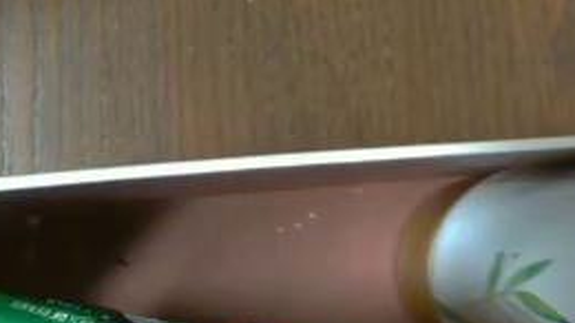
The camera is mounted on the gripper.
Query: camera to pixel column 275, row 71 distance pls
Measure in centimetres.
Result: 19.5 cm
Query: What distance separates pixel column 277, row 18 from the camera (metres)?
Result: 0.196 m
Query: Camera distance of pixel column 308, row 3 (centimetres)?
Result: 19.8 cm
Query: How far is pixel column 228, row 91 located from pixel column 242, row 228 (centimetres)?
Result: 3.7 cm
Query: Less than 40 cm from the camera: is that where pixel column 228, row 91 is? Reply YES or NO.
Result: YES
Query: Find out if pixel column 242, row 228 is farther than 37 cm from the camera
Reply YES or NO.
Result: NO
